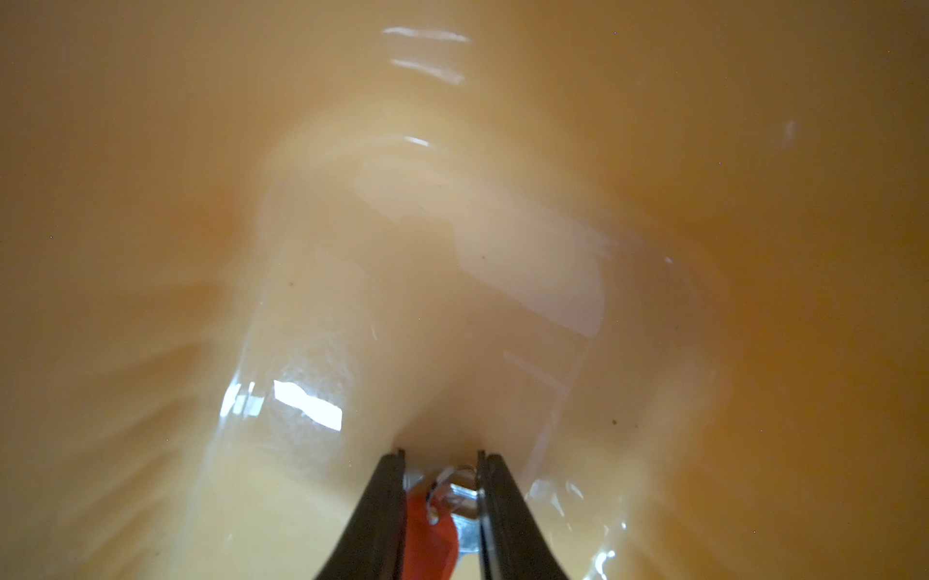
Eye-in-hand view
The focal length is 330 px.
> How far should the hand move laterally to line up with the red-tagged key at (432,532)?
It comes to 5 millimeters left.
